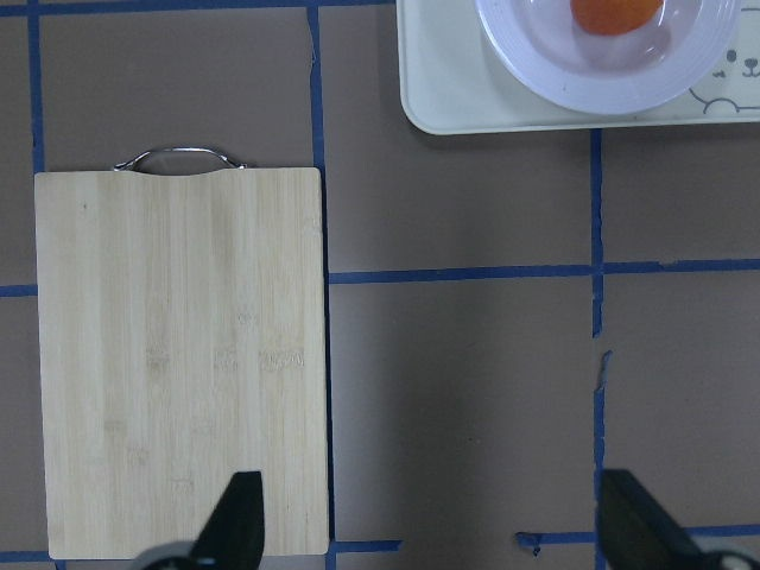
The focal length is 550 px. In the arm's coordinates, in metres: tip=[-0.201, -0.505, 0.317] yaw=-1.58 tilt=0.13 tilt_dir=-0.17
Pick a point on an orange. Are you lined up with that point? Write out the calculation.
Orange: pixel (595, 23)
Spot straight below the gripper: (393, 356)
Gap right in the image ≈ 0.170 m
Gap up in the image ≈ 0.276 m
Image right, in the arm's axes = (cos(yaw), sin(yaw)) = (cos(-1.58), sin(-1.58)) = (-0.009, -1.000)
Image up, in the arm's axes = (-sin(yaw), cos(yaw)) = (1.000, -0.009)
Move = gap right × image right + gap up × image up = 0.170 × (-0.009, -1.000) + 0.276 × (1.000, -0.009) = (0.274, -0.172) m
Target = tip + move = (-0.201, -0.505) + (0.274, -0.172) = (0.073, -0.677) m
Distance to move = √(0.274² + (-0.172)²) = 0.324 m
Lined up (within 0.02 m)? 0.324 ≥ 0.02, so no
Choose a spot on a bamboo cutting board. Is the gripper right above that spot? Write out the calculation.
Bamboo cutting board: pixel (181, 282)
Spot straight below the gripper: (393, 356)
Gap right in the image ≈ -0.181 m
Gap up in the image ≈ 0.068 m
Image right, in the arm's axes = (cos(yaw), sin(yaw)) = (cos(-1.58), sin(-1.58)) = (-0.009, -1.000)
Image up, in the arm's axes = (-sin(yaw), cos(yaw)) = (1.000, -0.009)
Move = gap right × image right + gap up × image up = -0.181 × (-0.009, -1.000) + 0.068 × (1.000, -0.009) = (0.070, 0.180) m
Target = tip + move = (-0.201, -0.505) + (0.070, 0.180) = (-0.131, -0.325) m
Distance to move = √(0.070² + 0.180²) = 0.193 m
Lined up (within 0.02 m)? 0.193 ≥ 0.02, so no
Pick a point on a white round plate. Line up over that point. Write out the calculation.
White round plate: pixel (632, 71)
Spot straight below the gripper: (393, 356)
Gap right in the image ≈ 0.212 m
Gap up in the image ≈ 0.245 m
Image right, in the arm's axes = (cos(yaw), sin(yaw)) = (cos(-1.58), sin(-1.58)) = (-0.009, -1.000)
Image up, in the arm's axes = (-sin(yaw), cos(yaw)) = (1.000, -0.009)
Move = gap right × image right + gap up × image up = 0.212 × (-0.009, -1.000) + 0.245 × (1.000, -0.009) = (0.243, -0.214) m
Target = tip + move = (-0.201, -0.505) + (0.243, -0.214) = (0.042, -0.719) m
Distance to move = √(0.243² + (-0.214)²) = 0.324 m
Lined up before moving (within 0.02 m)? 0.324 ≥ 0.02, so no
